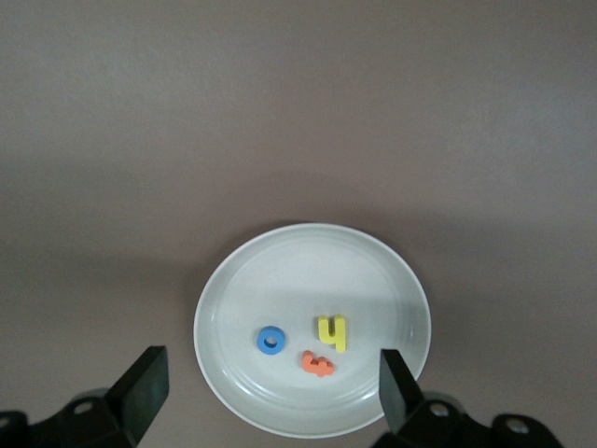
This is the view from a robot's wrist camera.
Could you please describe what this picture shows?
A round white plate holding three small colorful pieces, blue, yellow and orange, sits on a plain grayish-brown surface, with dark gripper fingers at the bottom edge.

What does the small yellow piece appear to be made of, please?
Possibly foam or plastic.

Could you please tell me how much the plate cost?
I can't tell from the photo.

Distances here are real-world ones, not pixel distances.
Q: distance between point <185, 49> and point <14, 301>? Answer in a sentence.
Measured point to point, point <185, 49> and point <14, 301> are 0.265 m apart.

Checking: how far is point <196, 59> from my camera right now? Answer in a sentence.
Point <196, 59> lies at roughly 0.276 m from the camera.

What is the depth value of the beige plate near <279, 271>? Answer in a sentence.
The beige plate near <279, 271> sits 0.310 m from the camera.

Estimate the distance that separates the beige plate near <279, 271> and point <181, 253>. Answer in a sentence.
The direct distance between the beige plate near <279, 271> and point <181, 253> works out to 0.086 m.

